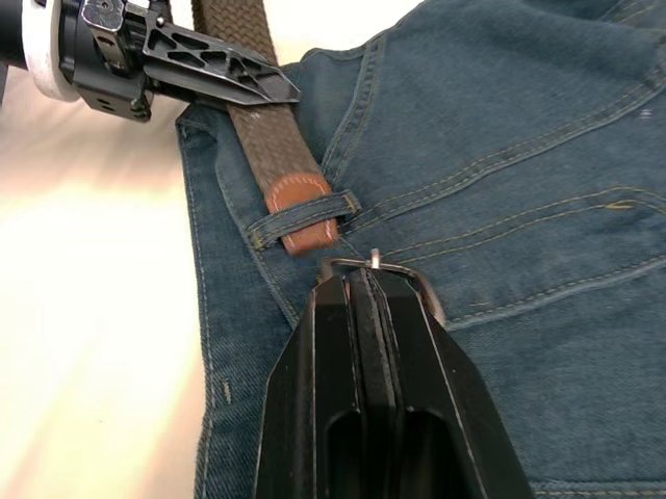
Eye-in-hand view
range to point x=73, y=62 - 0.19 m
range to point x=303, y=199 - 0.18 m
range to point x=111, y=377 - 0.18 m
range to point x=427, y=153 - 0.21 m
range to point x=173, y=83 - 0.21 m
